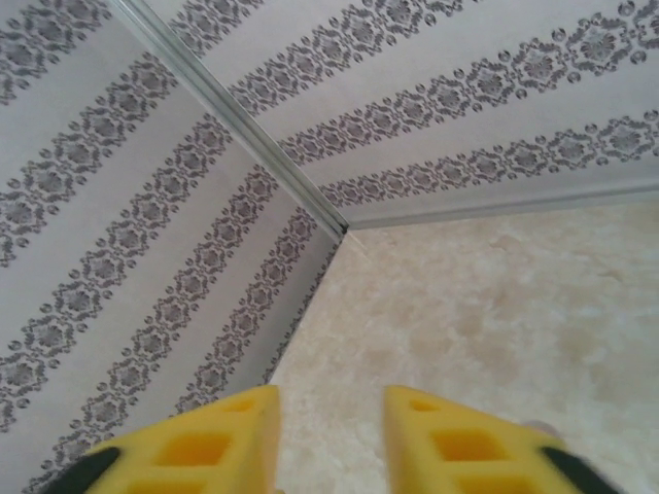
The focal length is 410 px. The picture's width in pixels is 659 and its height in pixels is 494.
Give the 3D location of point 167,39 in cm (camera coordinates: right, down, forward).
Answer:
(-28.0, -36.6, 69.2)

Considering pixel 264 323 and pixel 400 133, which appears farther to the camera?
pixel 264 323

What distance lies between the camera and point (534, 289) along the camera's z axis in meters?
0.527

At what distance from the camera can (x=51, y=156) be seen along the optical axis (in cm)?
58.9

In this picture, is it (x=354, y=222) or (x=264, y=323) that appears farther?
(x=354, y=222)

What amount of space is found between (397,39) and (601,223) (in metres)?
0.358

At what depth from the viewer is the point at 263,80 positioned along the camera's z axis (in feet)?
2.274

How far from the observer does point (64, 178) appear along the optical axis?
23.60 inches

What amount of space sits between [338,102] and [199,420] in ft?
2.123

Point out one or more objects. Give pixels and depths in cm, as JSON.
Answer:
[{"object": "table", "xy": [494, 309], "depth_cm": 54.7}, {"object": "walls", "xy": [153, 206], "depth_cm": 68.8}]

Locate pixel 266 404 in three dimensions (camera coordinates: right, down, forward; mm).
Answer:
(-12, 30, 79)

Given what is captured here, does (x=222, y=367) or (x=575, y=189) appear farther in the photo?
(x=222, y=367)

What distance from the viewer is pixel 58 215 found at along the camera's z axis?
593mm

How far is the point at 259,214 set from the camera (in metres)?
0.832

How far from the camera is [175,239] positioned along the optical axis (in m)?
0.712

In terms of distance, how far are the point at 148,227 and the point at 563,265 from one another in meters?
0.633

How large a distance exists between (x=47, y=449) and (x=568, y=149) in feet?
2.754

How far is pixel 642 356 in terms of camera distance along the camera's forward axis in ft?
1.333
